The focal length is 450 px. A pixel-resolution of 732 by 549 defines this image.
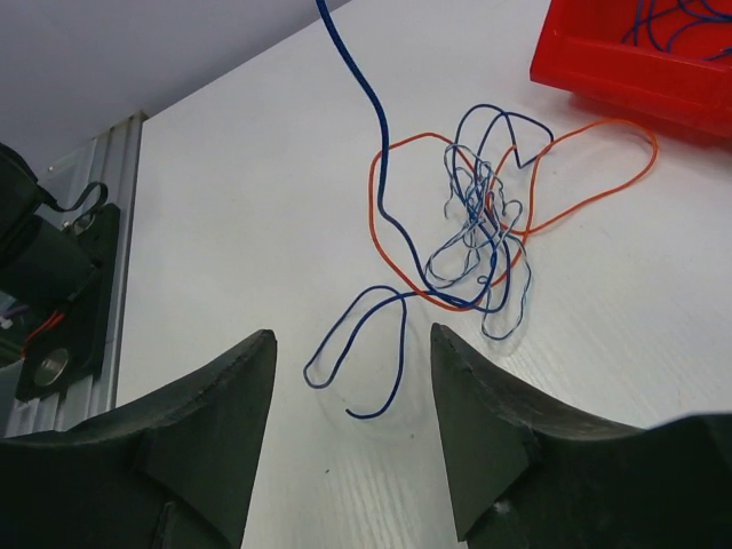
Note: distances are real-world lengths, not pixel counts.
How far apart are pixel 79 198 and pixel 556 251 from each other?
0.489 meters

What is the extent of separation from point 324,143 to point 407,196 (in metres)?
0.113

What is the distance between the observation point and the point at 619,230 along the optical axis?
23.1 centimetres

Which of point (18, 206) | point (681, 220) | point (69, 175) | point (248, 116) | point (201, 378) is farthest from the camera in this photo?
point (69, 175)

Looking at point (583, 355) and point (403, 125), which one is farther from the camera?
point (403, 125)

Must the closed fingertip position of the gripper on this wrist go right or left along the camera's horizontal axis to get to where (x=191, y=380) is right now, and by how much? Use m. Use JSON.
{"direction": "left", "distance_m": 0.033}

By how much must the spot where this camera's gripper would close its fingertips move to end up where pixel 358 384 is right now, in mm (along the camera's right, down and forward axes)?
(0, 38, 91)

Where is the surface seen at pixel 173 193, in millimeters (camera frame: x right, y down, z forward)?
(-187, -80, 431)

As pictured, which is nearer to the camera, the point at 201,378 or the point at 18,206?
the point at 201,378

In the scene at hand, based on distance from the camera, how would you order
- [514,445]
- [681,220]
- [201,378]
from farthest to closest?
1. [681,220]
2. [201,378]
3. [514,445]

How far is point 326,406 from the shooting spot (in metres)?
0.240

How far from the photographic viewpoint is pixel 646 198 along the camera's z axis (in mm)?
235

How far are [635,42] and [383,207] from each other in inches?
7.82

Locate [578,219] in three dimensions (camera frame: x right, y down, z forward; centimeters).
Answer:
(11.4, -3.2, 24.4)

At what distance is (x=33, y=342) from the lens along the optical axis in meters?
0.361

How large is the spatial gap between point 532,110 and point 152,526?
12.43 inches

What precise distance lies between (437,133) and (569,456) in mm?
309

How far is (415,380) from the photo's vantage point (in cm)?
22.9

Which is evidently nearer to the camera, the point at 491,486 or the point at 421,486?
the point at 491,486

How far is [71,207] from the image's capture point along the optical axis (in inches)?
19.27

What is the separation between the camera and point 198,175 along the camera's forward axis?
432 millimetres

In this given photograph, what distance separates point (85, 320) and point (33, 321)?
0.209 feet

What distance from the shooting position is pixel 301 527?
0.688ft

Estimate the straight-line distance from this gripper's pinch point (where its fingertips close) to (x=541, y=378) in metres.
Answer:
0.105

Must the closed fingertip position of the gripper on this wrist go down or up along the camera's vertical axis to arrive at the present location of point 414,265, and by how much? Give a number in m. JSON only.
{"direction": "up", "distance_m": 0.026}

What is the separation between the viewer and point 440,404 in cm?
13.2

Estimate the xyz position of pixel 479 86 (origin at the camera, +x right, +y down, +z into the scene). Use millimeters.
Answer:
(84, -145, 341)
